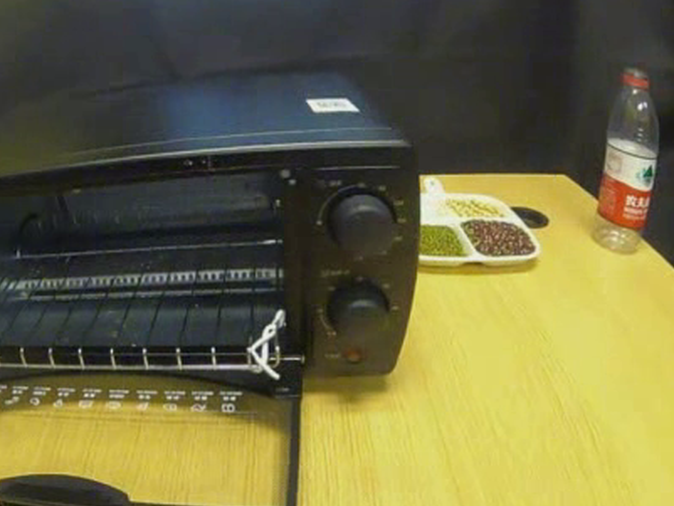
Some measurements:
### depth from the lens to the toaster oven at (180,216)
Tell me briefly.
I'd say 21.4 inches.

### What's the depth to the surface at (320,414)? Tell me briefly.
Roughly 14.0 inches.

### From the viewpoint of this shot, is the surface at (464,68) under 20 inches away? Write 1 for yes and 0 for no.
0

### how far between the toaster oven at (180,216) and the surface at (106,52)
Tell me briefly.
It comes to 12.8 inches.

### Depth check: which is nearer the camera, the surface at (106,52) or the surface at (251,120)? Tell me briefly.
The surface at (251,120) is closer to the camera.

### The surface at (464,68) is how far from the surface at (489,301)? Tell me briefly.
About 17.7 inches, straight-line.

